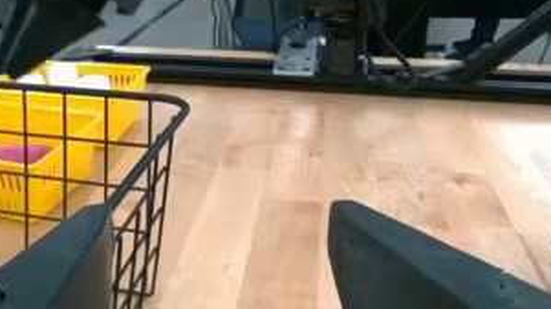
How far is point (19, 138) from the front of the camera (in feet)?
1.625

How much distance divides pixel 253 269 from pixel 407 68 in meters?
0.450

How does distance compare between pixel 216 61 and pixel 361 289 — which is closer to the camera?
pixel 361 289

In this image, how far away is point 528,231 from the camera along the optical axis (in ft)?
1.623

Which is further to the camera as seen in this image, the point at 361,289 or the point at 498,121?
the point at 498,121

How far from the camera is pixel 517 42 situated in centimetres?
74.7

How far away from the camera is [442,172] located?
1.900ft

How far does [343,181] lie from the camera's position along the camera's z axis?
1.811 feet

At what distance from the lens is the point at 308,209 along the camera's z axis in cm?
50.4

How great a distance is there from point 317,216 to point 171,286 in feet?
0.472

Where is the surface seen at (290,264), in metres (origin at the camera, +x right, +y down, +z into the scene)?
(0.008, 0.077, 0.432)

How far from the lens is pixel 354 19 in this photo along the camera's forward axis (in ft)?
2.471

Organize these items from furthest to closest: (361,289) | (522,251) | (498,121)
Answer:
(498,121) > (522,251) > (361,289)

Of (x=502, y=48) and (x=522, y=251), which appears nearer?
(x=522, y=251)

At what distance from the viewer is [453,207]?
520 millimetres

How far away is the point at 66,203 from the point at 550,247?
1.209 ft

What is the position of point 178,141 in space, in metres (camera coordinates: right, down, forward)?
(-0.103, -0.014, 0.615)

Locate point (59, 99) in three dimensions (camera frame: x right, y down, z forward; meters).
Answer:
(-0.204, -0.051, 0.533)

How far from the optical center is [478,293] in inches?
2.95

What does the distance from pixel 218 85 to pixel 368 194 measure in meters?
0.321

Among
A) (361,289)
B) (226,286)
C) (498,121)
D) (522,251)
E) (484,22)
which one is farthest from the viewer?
(484,22)
